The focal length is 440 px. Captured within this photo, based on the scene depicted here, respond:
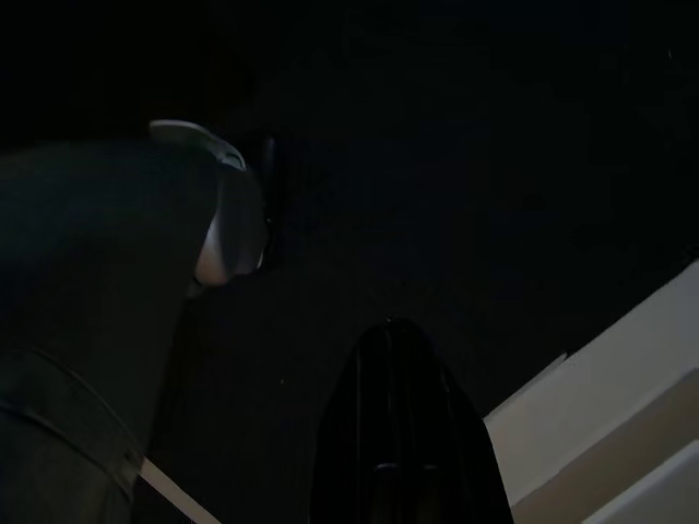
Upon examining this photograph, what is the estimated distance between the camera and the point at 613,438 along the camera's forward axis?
69.6 cm

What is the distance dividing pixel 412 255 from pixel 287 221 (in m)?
0.189

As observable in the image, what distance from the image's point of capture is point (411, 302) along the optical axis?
66.2 cm

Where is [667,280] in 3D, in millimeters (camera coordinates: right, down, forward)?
(473, 41, 648)

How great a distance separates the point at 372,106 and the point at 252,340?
38.2 cm

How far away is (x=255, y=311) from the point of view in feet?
2.169

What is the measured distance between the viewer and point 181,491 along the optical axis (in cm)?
70.6

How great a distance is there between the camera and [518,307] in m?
0.658

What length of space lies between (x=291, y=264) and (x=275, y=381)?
0.606 feet

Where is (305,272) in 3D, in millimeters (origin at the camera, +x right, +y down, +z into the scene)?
(-65, 28, 645)

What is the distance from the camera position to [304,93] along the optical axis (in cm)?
59.6

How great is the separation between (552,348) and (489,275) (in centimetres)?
15.2

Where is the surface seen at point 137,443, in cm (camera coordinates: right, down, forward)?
(-5.8, 5.2, 11.9)

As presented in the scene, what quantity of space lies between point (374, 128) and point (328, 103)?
2.79 inches

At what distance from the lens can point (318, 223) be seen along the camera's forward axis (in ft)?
2.084

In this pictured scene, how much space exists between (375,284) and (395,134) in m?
0.216

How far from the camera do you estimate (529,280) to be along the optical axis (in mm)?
652

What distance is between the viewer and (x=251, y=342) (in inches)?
26.11
